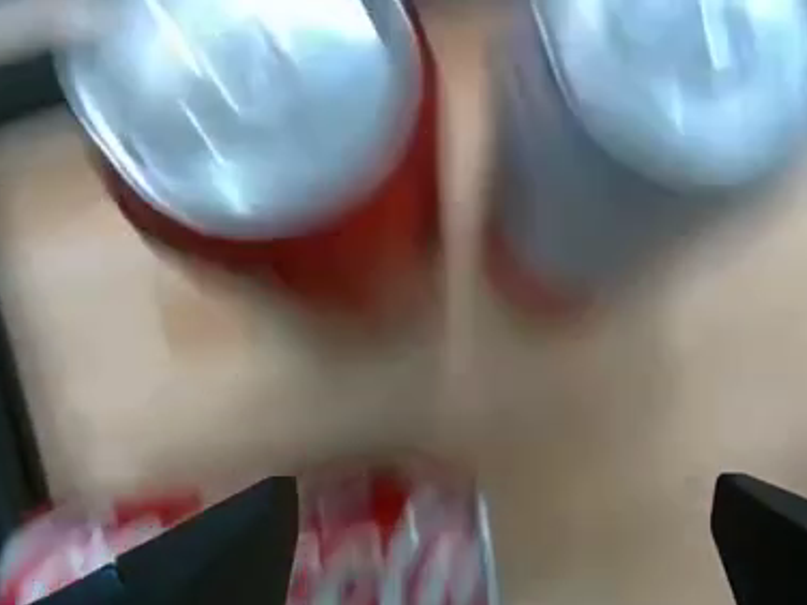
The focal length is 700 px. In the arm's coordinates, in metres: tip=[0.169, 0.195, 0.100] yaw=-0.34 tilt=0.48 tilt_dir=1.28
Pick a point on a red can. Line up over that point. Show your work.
Red can: pixel (391, 586)
Going straight down, the gripper lands at: (491, 493)
Gap right in the picture ≈ -0.026 m
Gap up in the picture ≈ -0.021 m
Picture right, in the arm's axes = (cos(yaw), sin(yaw)) = (cos(-0.34), sin(-0.34)) = (0.943, -0.333)
Picture up, in the arm's axes = (-sin(yaw), cos(yaw)) = (0.333, 0.943)
Move = gap right × picture right + gap up × picture up = -0.026 × (0.943, -0.333) + (-0.021) × (0.333, 0.943) = (-0.032, -0.011) m
Goal = tip + move = (0.169, 0.195) + (-0.032, -0.011) = (0.137, 0.184) m
Distance to move = √((-0.032)² + (-0.011)²) = 0.034 m
Lined up to begin with (within 0.02 m)? 0.034 ≥ 0.02, so no
